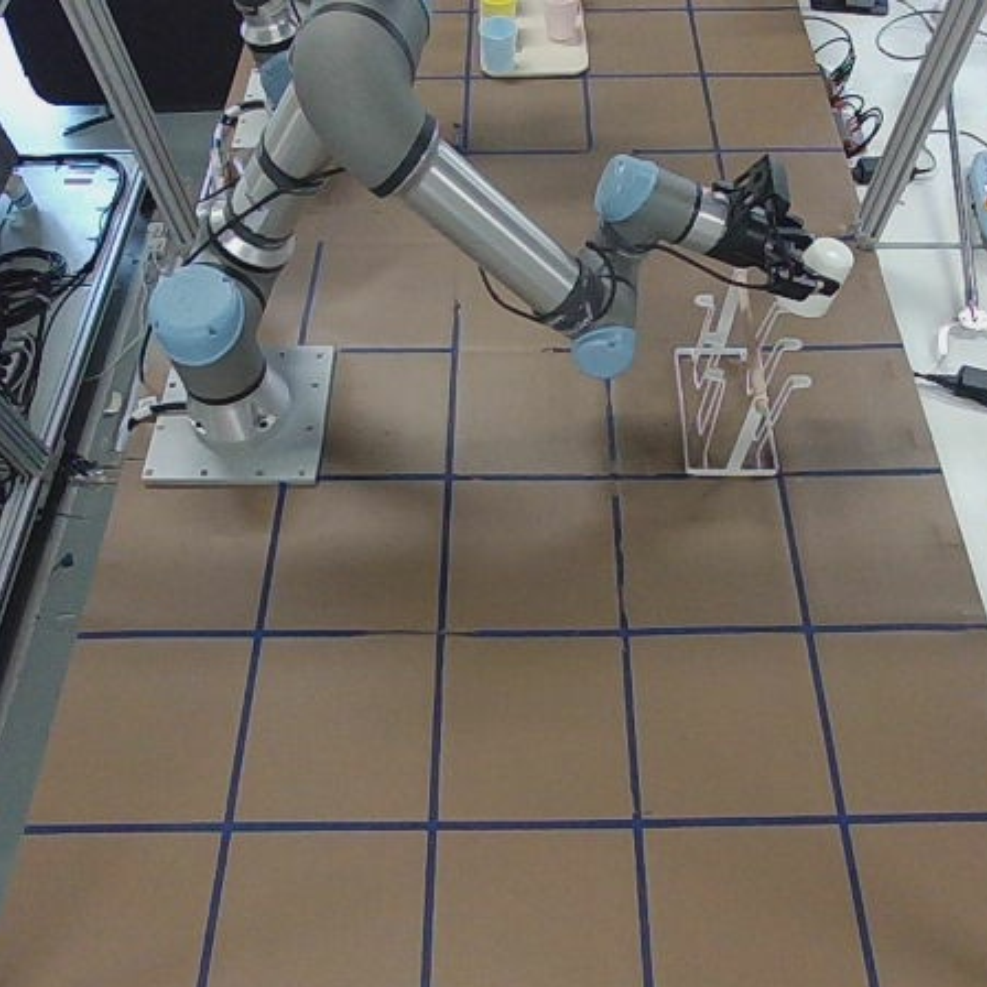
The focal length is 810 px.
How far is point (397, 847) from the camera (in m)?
0.932
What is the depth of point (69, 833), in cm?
94.2
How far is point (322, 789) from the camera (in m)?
0.966
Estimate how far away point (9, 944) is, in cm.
88.6
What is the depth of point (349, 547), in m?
1.125
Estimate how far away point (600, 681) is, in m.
1.028
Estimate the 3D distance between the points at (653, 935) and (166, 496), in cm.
86.1
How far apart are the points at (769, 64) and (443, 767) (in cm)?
153.8
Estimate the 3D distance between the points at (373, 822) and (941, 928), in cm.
63.9
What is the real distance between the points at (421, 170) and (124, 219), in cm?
202.6
